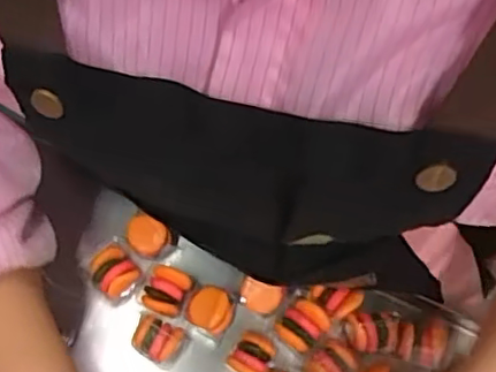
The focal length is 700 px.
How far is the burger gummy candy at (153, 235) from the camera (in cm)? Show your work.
Edge pixels: (126, 224), (171, 250)
True span ≈ 3.9 cm
Apparent span = √((171 − 126)² + (250 − 224)²) = 52 px
Depth = focal length × true span / apparent span = 700 × 3.9 / 52 = 52.5 cm
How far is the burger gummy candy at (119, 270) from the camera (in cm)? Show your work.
Edge pixels: (97, 253), (131, 294)
True span ≈ 3.9 cm
Apparent span = √((131 − 97)² + (294 − 253)²) = 53 px
Depth = focal length × true span / apparent span = 700 × 3.9 / 53 = 51.5 cm
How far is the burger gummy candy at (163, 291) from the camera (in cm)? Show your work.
Edge pixels: (175, 268), (156, 313)
True span ≈ 3.7 cm
Apparent span = √((175 − 156)² + (313 − 268)²) = 49 px
Depth = focal length × true span / apparent span = 700 × 3.7 / 49 = 52.9 cm
